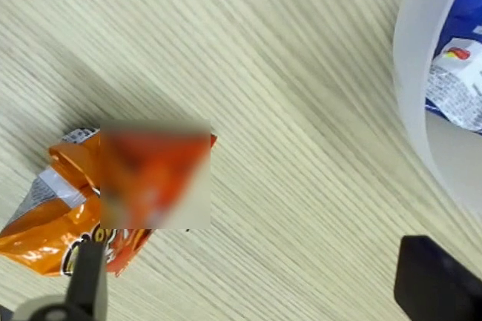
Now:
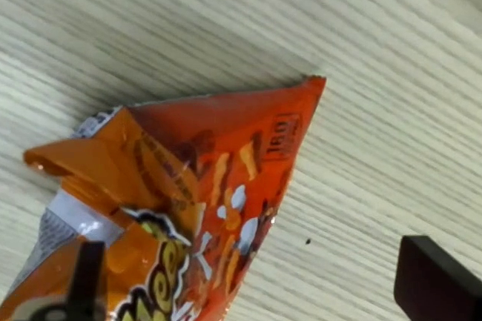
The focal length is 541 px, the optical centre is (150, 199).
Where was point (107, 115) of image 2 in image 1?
[90, 131]
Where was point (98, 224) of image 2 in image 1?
[71, 193]
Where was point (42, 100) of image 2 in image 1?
[48, 109]
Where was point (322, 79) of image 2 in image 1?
[215, 137]
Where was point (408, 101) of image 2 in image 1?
[261, 160]
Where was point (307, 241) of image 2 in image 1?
[187, 229]
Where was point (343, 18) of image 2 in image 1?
[234, 106]
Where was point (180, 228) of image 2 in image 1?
[118, 205]
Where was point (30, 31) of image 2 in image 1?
[53, 69]
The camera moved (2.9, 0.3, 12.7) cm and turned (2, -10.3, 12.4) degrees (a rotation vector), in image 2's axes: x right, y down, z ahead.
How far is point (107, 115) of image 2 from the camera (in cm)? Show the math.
Same point in image 1: (90, 131)
Lens distortion: small
Without the rotation = (90, 131) rotated by (-2, 10.3, -12.4) degrees = (176, 154)
Shift in x = 176 - 107 = 69 px
Pixels from centre = 176 - 150 = 26 px
Depth = (focal length · move right - pixels from centre · move ahead) / shift = (541 · 2.9 - 26 · 12.7) / 69 = (1568.9 - 330.2) / 69 = 1238.7 / 69 = 18.0 cm
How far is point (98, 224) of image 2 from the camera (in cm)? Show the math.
Same point in image 1: (71, 193)
Lens distortion: small
Without the rotation = (71, 193) rotated by (-2, 10.3, -12.4) degrees = (171, 218)
Shift in x = 171 - 98 = 73 px
Pixels from centre = 171 - 150 = 21 px
Depth = (focal length · move right - pixels from centre · move ahead) / shift = (541 · 2.9 - 21 · 12.7) / 73 = (1568.9 - 266.7) / 73 = 1302.2 / 73 = 17.8 cm
